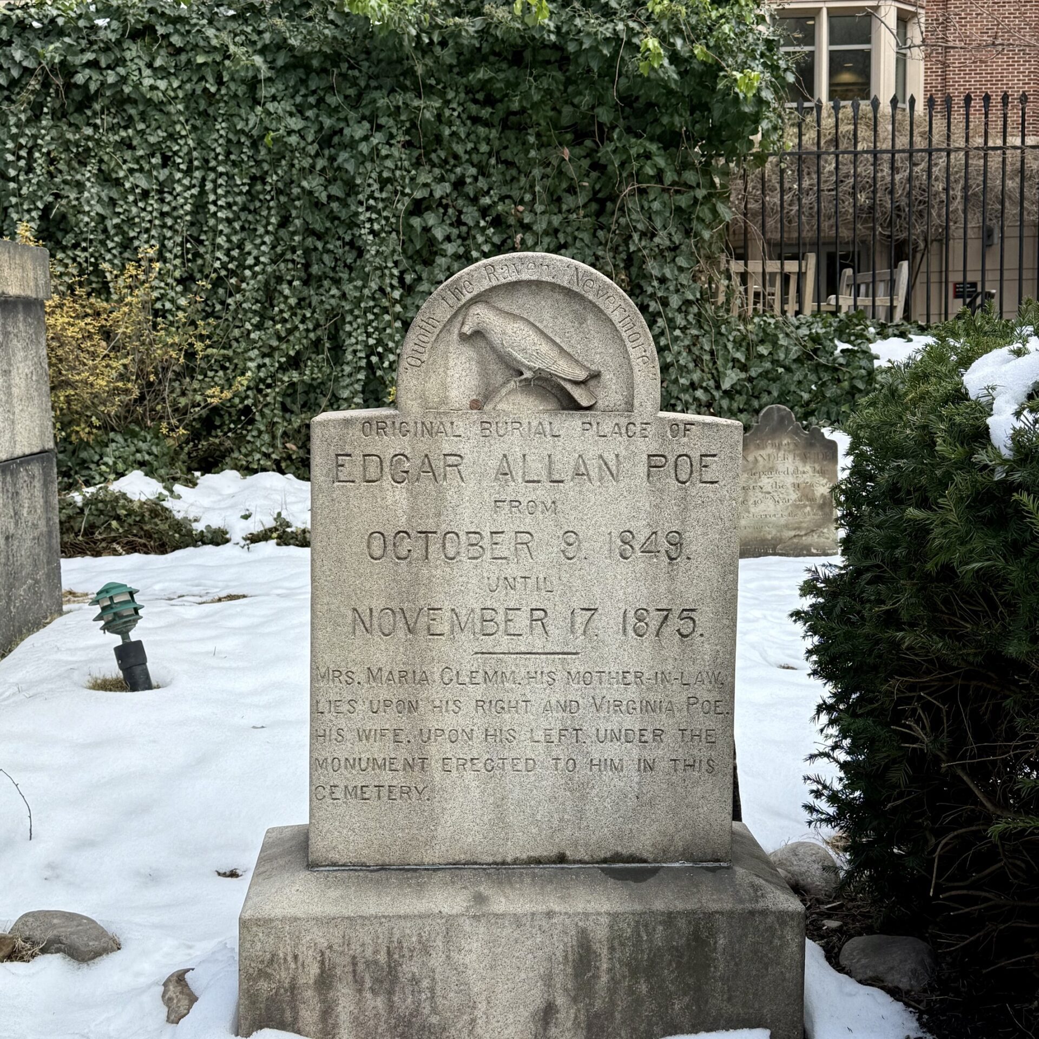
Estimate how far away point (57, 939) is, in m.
3.24
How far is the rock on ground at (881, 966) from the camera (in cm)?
309.4
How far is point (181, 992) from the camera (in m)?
2.97
